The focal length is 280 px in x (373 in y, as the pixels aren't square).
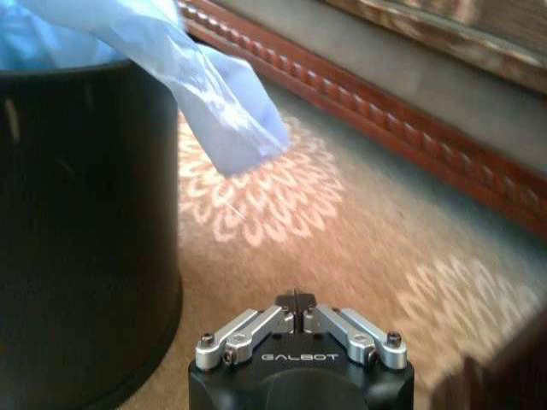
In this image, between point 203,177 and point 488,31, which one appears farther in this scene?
point 203,177

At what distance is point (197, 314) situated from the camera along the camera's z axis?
1.214 feet

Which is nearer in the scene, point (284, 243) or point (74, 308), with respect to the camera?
point (74, 308)

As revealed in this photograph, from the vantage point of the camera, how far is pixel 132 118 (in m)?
0.179

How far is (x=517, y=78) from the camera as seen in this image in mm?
428

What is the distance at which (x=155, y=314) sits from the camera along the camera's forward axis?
28.6cm

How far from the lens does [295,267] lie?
457mm

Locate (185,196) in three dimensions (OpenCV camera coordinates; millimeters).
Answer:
(-165, -17, 508)

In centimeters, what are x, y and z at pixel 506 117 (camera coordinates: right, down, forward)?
(42.1, -12.6, 50.6)

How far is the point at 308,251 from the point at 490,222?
50.0 centimetres

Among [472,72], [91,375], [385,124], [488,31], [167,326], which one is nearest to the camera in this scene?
[91,375]

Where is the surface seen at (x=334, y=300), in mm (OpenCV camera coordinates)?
(91, 107, 434)

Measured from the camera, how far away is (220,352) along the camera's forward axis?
11.9cm

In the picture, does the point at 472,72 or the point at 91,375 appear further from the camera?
the point at 472,72

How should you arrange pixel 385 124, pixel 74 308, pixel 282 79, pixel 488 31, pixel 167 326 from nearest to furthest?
pixel 74 308, pixel 167 326, pixel 488 31, pixel 385 124, pixel 282 79

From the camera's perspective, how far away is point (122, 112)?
171 mm

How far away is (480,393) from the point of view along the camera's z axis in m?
0.301

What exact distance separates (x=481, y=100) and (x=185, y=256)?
0.570m

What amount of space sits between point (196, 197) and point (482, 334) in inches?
20.39

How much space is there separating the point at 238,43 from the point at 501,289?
72.0 centimetres

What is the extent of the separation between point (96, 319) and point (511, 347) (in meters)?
0.395

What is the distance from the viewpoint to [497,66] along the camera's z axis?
433mm

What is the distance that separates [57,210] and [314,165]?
557 mm
